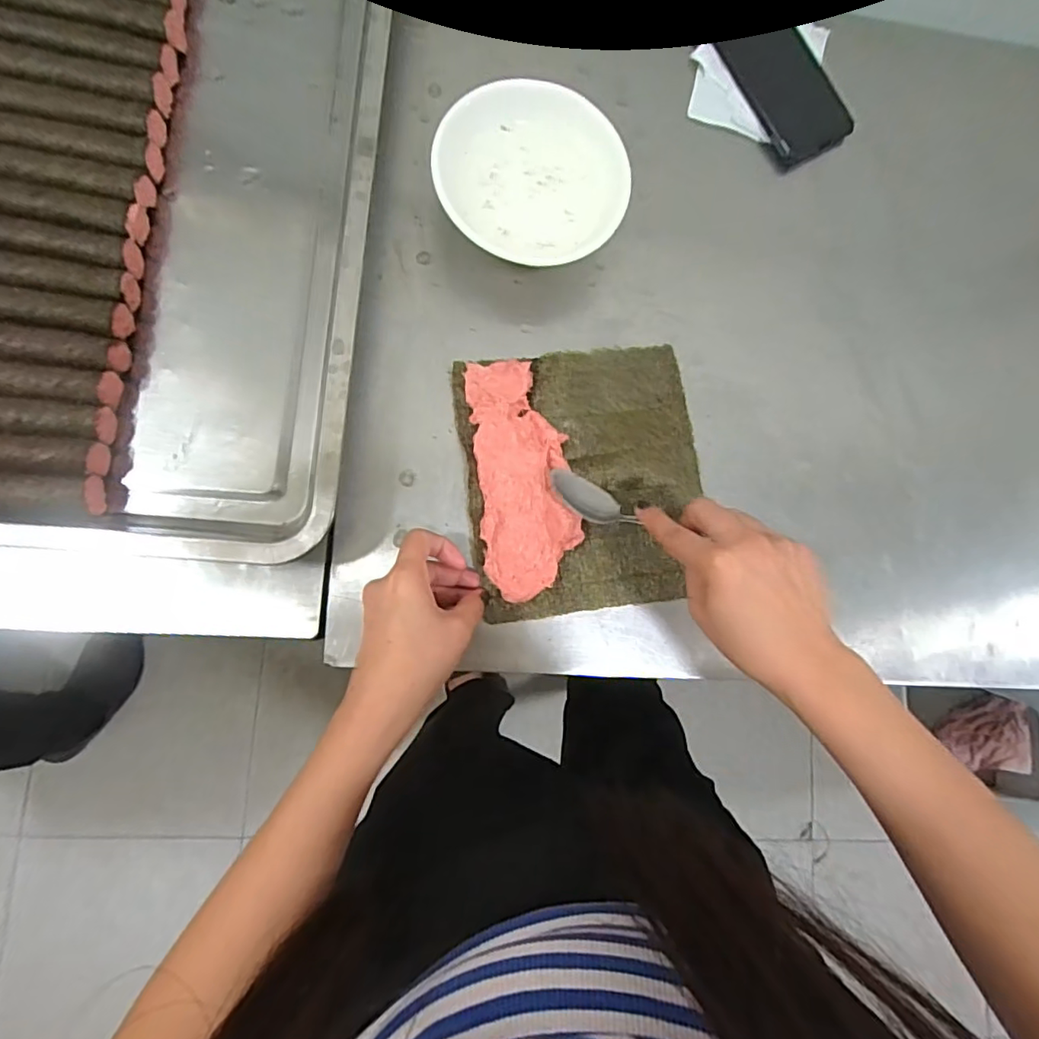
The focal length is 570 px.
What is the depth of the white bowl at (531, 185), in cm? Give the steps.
Opposite edges: (430, 170), (631, 170)
True span ≈ 15.6 cm
Apparent span = 631 - 430 = 201 px
Distance from the camera = focal length · true span / apparent span = 570 · 15.6 / 201 = 44.2 cm
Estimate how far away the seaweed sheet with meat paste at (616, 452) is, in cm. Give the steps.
Opposite edges: (570, 351), (570, 613)
True span ≈ 19.9 cm
Apparent span = 613 - 351 = 262 px
Distance from the camera = focal length · true span / apparent span = 570 · 19.9 / 262 = 43.3 cm
